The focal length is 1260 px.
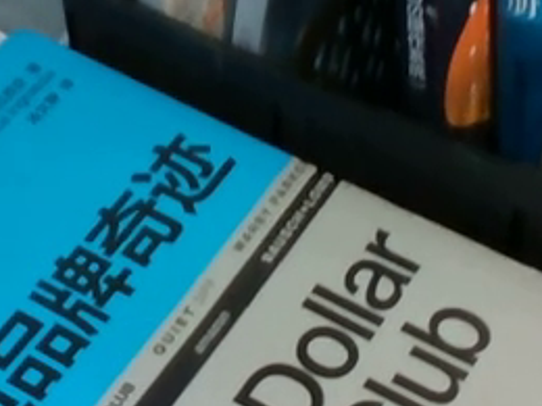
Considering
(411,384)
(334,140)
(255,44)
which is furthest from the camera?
(255,44)

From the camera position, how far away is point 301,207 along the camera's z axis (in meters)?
0.384

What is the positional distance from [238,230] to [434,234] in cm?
5.8

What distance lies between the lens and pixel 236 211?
0.383 metres

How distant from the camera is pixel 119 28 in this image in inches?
16.23

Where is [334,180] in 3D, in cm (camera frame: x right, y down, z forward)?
(1.9, -0.7, 39.1)

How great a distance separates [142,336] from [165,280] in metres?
0.020

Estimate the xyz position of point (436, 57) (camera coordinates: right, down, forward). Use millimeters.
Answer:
(51, -45, 402)

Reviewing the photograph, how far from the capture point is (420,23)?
0.393 m

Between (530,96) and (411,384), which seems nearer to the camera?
(411,384)

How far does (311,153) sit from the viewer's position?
15.74 inches

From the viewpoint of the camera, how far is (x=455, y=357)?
1.157 ft

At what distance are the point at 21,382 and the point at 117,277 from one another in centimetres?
4.3

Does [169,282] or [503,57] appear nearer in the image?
[169,282]

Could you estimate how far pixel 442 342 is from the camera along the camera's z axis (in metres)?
0.356

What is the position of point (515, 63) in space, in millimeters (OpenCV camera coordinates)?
(79, -45, 419)

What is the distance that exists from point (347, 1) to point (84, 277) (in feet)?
0.416

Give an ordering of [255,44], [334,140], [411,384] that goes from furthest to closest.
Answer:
[255,44] → [334,140] → [411,384]

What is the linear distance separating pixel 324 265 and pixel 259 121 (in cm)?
5.9

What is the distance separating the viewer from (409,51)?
403 millimetres

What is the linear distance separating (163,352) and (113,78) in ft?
0.352

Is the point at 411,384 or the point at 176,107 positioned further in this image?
the point at 176,107

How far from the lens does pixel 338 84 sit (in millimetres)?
436
